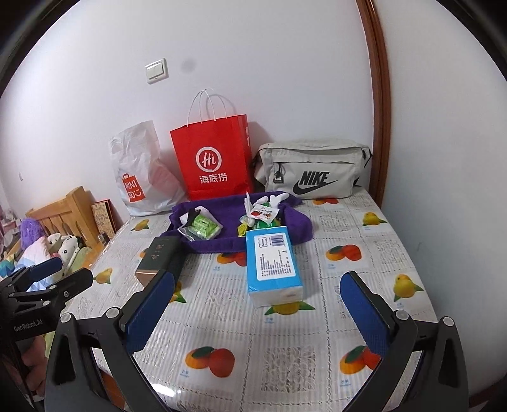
[INFO] depth to the grey Nike pouch: 56.2 cm
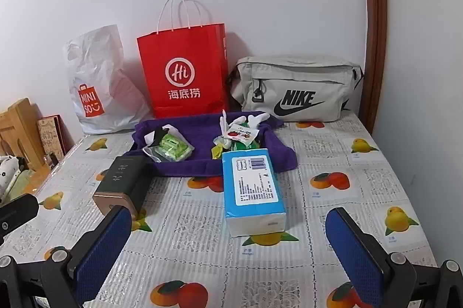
[INFO] depth to the purple towel: 62.5 cm
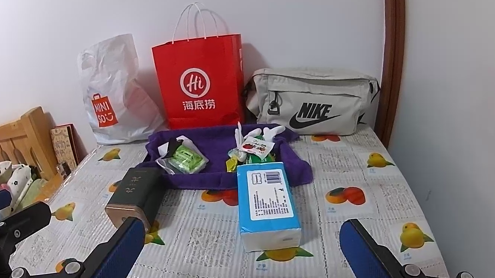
[INFO] depth to the purple towel: 62.3 cm
